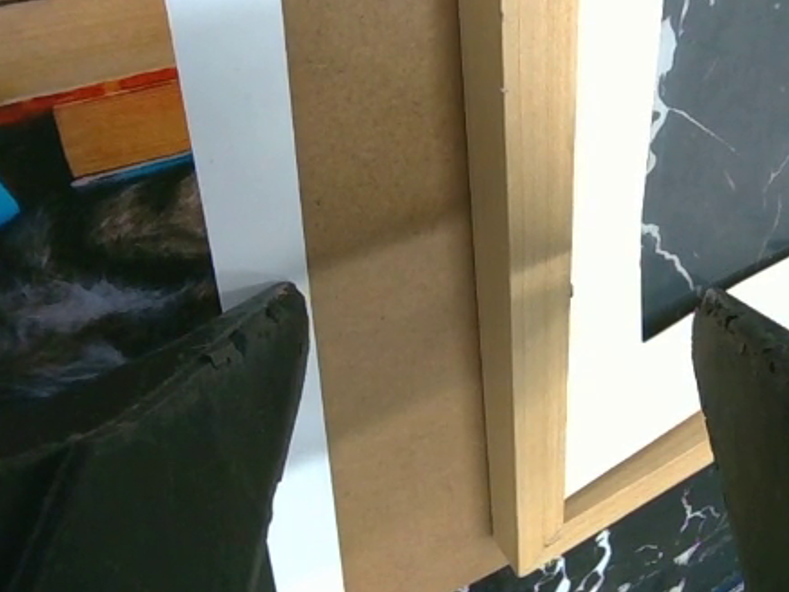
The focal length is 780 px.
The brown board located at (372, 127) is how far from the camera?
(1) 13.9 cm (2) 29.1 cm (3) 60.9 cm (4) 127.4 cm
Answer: (1) 13.9 cm
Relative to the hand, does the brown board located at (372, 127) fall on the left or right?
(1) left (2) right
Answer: (1) left
